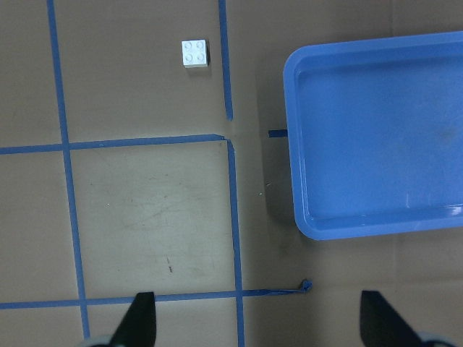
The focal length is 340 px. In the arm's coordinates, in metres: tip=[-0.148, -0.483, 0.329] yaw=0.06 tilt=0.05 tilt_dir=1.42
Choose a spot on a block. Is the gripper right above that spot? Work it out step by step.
Block: pixel (194, 52)
Going straight down, the gripper lands at: (241, 198)
Offset right in the image ~ -0.060 m
Offset up in the image ~ 0.207 m
Image right, in the arm's axes = (cos(yaw), sin(yaw)) = (cos(0.06), sin(0.06)) = (0.998, 0.060)
Image up, in the arm's axes = (-sin(yaw), cos(yaw)) = (-0.060, 0.998)
Move = offset right * image right + offset up * image up = -0.060 * (0.998, 0.060) + 0.207 * (-0.060, 0.998) = (-0.072, 0.203) m
New position = tip + move = (-0.148, -0.483) + (-0.072, 0.203) = (-0.220, -0.280) m
Distance to move = sqrt((-0.072)**2 + 0.203**2) = 0.215 m
Lined up (within 0.02 m)? 0.215 >= 0.02, so no
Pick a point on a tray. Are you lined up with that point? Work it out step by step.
Tray: pixel (376, 136)
Going straight down, the gripper lands at: (241, 198)
Offset right in the image ~ 0.199 m
Offset up in the image ~ 0.087 m
Image right, in the arm's axes = (cos(yaw), sin(yaw)) = (cos(0.06), sin(0.06)) = (0.998, 0.060)
Image up, in the arm's axes = (-sin(yaw), cos(yaw)) = (-0.060, 0.998)
Move = offset right * image right + offset up * image up = 0.199 * (0.998, 0.060) + 0.087 * (-0.060, 0.998) = (0.193, 0.099) m
New position = tip + move = (-0.148, -0.483) + (0.193, 0.099) = (0.045, -0.384) m
Distance to move = sqrt(0.193**2 + 0.099**2) = 0.217 m
Lined up (within 0.02 m)? 0.217 >= 0.02, so no
